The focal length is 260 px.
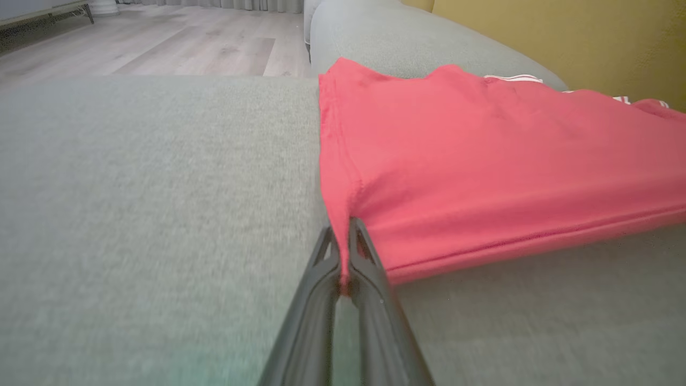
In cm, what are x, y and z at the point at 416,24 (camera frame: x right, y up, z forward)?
(20.4, 50.1, 71.5)

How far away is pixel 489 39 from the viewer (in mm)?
726

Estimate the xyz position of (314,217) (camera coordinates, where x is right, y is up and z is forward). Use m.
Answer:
(-0.015, -0.006, 0.138)

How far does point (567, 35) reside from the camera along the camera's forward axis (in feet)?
2.081

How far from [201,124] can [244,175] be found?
76 mm

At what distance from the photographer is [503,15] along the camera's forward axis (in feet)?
2.778

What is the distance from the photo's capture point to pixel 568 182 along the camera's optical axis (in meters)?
0.146

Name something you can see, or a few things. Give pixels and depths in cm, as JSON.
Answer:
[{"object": "yellow cushion", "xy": [563, 38], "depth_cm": 64.7}]

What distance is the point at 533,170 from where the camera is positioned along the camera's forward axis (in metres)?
0.154

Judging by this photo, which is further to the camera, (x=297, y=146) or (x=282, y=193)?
(x=297, y=146)

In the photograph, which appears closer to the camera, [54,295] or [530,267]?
[54,295]

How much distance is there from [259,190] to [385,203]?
0.233 feet

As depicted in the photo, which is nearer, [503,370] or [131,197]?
[503,370]

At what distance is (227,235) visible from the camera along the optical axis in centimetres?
12.6

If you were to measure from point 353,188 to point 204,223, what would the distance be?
0.248ft

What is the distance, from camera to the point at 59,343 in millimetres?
89

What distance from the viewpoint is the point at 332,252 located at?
3.31 inches

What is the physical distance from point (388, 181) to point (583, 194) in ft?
0.352
